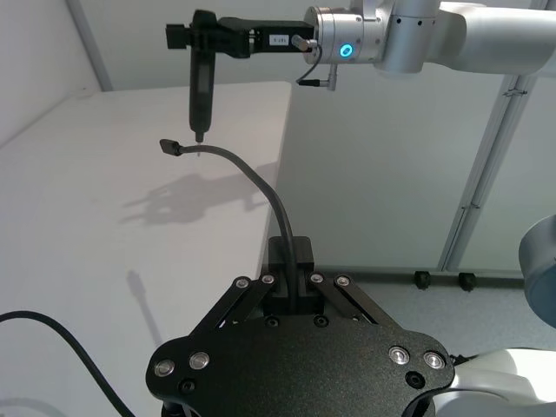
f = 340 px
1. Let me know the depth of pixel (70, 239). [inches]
16.5 inches
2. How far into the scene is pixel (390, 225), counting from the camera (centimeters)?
103.3 centimeters
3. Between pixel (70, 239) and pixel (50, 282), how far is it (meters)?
0.067 meters
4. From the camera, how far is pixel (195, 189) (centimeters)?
47.8 centimeters
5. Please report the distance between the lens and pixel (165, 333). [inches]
12.4 inches
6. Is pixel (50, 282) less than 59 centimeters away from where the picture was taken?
Yes
